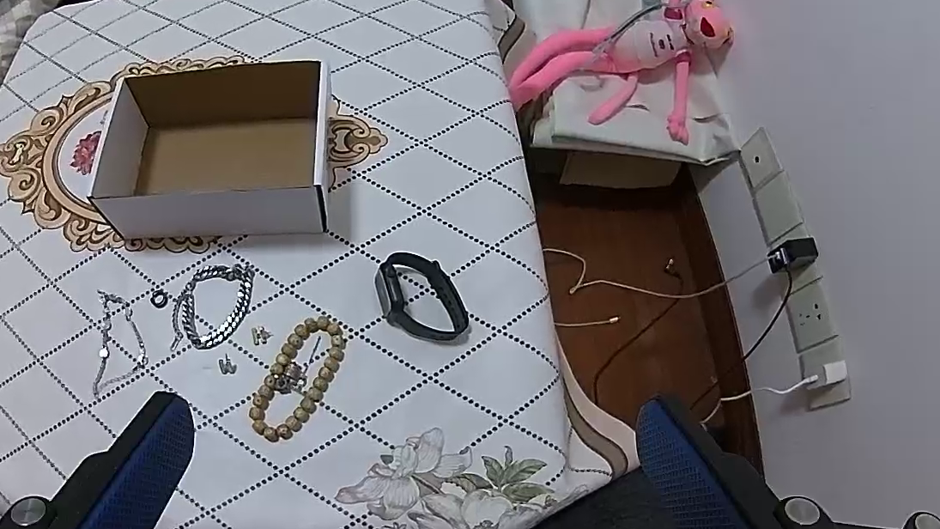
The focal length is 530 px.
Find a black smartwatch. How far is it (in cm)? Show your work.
Pixel: (387, 283)
Edge pixels: (384, 317), (451, 283)
Size in the image = √((451 - 384)² + (317 - 283)²) = 75 px
Physical size ≈ 5.7 cm
Distance from the camera = focal length · physical size / size in the image = 530 · 5.7 / 75 = 40.3 cm
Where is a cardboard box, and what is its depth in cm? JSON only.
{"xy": [206, 152], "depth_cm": 43.4}
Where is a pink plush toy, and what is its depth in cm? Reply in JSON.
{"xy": [698, 24], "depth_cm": 70.9}
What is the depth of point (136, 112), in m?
0.411
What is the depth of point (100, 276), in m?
0.380
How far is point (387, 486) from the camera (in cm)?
33.8
